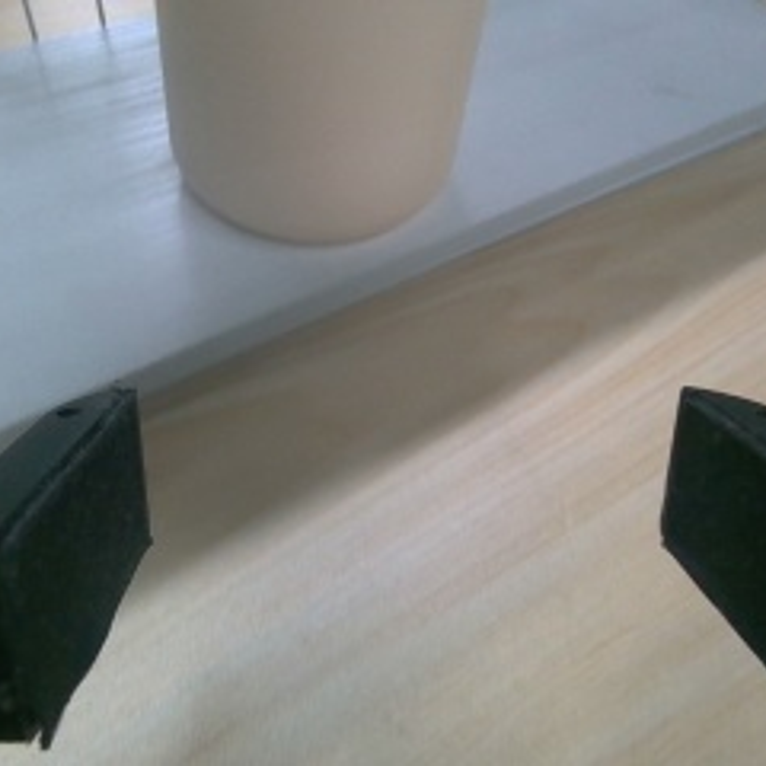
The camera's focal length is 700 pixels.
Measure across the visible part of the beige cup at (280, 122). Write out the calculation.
Actual size ≈ 8.0 cm
Edges: (170, 122), (461, 122)
Apparent size = 461 - 170 = 291 px
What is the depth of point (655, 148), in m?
0.237
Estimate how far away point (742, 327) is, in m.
0.215
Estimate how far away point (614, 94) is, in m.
0.254
